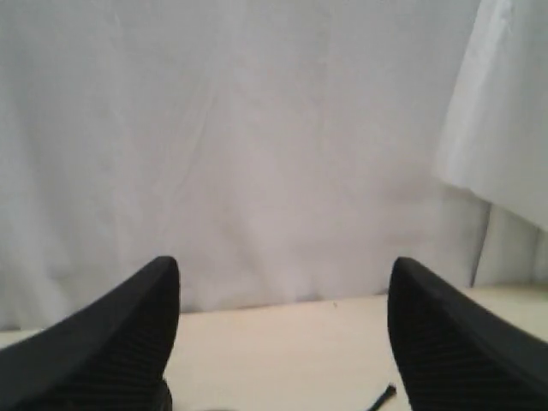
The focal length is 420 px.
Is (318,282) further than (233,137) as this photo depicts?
Yes

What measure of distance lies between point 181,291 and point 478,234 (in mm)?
539

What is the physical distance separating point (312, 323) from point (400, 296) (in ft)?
2.156

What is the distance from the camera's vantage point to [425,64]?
0.630m

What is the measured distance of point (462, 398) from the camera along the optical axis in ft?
0.251

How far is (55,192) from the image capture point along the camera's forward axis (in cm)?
66.3

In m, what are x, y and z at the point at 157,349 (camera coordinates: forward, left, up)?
(0.101, 0.027, -0.038)

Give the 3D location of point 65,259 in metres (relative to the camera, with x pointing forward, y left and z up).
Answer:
(0.711, 0.346, -0.117)

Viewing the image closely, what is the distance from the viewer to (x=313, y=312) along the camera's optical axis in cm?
75.7

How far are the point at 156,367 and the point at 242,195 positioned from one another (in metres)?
0.589

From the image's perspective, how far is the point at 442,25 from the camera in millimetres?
611

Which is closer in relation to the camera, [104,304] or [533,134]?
[104,304]

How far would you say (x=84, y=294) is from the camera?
0.742 meters

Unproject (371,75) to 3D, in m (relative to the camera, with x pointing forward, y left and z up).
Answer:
(0.630, -0.146, 0.169)

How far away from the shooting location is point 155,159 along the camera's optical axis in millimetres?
653

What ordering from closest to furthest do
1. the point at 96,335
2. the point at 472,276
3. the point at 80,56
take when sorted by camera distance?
the point at 96,335
the point at 80,56
the point at 472,276

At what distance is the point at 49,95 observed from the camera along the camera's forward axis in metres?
0.603

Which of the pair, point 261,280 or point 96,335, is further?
point 261,280

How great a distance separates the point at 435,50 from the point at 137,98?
440mm

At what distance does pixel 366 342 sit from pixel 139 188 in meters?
0.438

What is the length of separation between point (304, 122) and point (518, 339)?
58.7cm

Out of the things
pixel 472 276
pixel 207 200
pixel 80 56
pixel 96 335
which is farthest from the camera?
pixel 472 276

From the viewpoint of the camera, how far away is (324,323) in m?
0.730
